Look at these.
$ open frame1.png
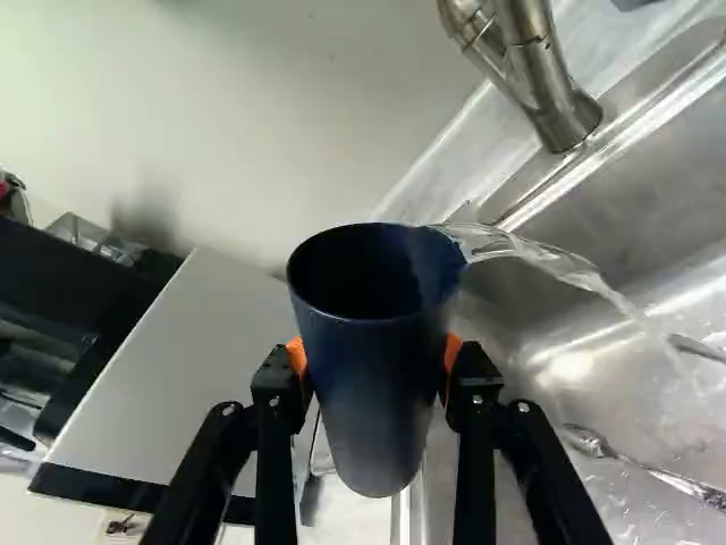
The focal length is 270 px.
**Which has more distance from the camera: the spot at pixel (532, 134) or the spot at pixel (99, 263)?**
spot at pixel (99, 263)

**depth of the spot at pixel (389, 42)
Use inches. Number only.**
12.7

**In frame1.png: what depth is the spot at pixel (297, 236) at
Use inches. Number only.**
21.7

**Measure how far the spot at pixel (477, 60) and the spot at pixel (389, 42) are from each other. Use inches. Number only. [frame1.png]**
5.6

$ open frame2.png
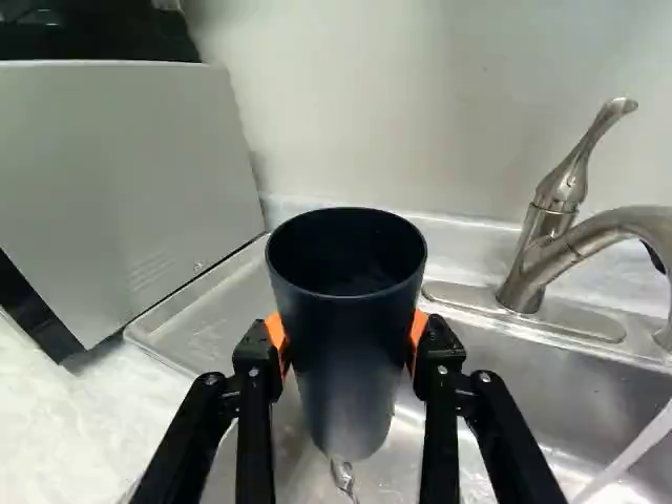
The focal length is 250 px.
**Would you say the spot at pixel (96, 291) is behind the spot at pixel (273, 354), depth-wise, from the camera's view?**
yes

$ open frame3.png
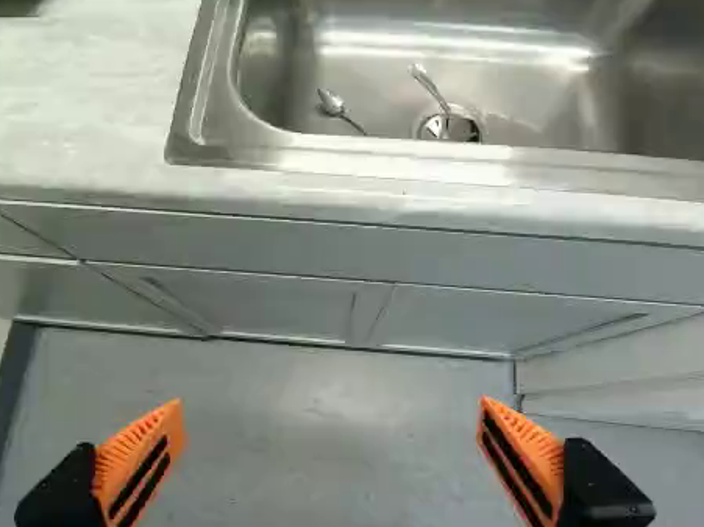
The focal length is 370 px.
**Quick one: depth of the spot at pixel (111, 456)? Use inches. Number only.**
4.6

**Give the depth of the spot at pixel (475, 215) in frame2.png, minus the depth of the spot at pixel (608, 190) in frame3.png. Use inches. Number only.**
2.9

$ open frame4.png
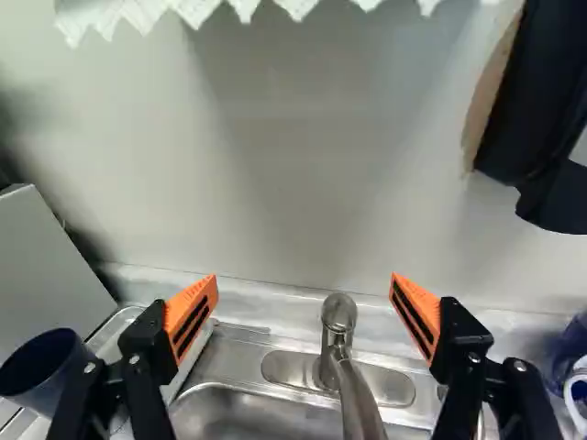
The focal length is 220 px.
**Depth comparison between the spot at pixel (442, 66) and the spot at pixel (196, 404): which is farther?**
spot at pixel (196, 404)

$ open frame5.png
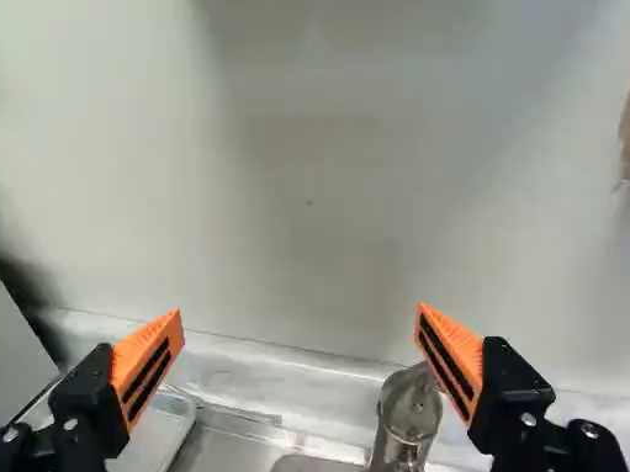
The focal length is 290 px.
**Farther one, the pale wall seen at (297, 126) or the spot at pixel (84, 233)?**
spot at pixel (84, 233)

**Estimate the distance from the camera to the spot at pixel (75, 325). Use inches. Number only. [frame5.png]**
16.6

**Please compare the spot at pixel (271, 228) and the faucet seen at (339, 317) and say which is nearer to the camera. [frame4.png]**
faucet seen at (339, 317)

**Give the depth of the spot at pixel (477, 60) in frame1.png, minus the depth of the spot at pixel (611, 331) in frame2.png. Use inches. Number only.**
-3.0

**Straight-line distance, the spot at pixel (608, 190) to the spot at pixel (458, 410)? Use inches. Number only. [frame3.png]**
34.0

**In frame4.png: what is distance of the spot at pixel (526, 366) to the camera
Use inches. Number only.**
3.8

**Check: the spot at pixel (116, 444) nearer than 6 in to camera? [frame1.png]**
no

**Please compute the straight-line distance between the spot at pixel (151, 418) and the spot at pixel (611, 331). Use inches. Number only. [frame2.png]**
21.9

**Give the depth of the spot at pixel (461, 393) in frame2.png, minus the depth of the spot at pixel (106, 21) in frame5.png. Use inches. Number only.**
-5.1

